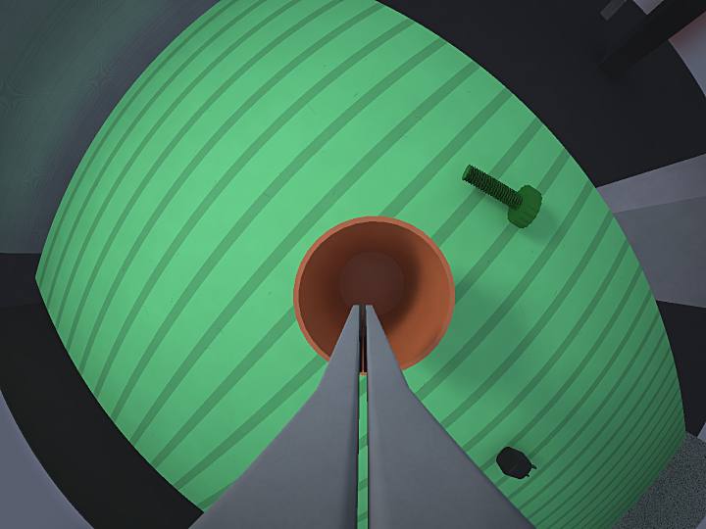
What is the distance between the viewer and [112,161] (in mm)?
252

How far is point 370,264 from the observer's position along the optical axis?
23.4 cm

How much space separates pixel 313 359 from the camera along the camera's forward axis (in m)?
0.242

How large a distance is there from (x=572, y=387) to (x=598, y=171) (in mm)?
1452

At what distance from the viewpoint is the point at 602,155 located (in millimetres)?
1005

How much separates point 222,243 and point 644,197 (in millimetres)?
1312

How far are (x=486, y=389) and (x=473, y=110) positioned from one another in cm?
27.7

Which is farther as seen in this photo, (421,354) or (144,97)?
(144,97)

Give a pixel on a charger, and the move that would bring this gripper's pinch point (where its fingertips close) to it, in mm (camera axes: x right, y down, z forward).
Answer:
(514, 462), offset (162, 181, 84)

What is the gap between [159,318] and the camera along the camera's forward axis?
0.250 m

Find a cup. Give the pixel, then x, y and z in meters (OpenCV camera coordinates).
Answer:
[378, 279], at (0.021, 0.013, 0.234)

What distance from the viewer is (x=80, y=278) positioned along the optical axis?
0.846 feet

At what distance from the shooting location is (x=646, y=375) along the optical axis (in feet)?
0.720

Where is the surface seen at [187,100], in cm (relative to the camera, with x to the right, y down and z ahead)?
(-19.2, -19.1, 24.5)

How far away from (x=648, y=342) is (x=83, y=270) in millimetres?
793

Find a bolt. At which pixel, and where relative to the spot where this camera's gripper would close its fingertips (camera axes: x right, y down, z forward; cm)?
[519,203], offset (13.8, -7.7, 8.8)

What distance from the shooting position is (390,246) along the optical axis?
197mm

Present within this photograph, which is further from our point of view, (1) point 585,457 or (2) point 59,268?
(2) point 59,268

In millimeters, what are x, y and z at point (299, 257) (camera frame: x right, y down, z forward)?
(-47, -6, 241)

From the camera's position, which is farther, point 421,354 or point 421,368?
point 421,368
